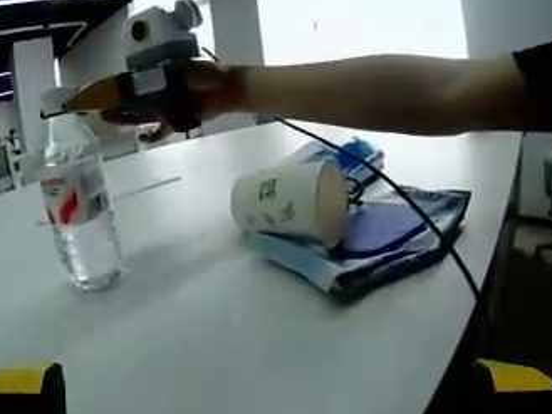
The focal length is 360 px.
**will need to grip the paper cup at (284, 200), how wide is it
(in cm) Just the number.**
5.7

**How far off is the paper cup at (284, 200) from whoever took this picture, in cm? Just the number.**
27.3

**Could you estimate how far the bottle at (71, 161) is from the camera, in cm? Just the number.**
25.0

